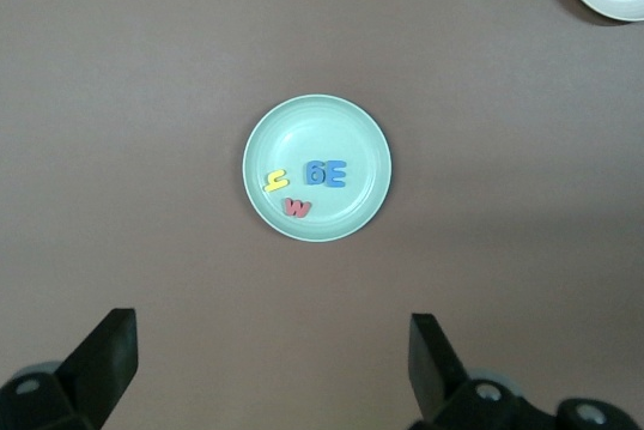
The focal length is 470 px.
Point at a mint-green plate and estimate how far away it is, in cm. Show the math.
Pixel: (319, 128)
Endpoints: (243, 168), (390, 168)
Size in the image = 390 - 243 = 147 px
Physical size: about 20.0 cm
Depth = focal length * physical size / size in the image = 470 * 20.0 / 147 = 63.9 cm
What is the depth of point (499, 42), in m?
0.635
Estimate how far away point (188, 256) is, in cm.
66.6
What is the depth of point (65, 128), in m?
0.652
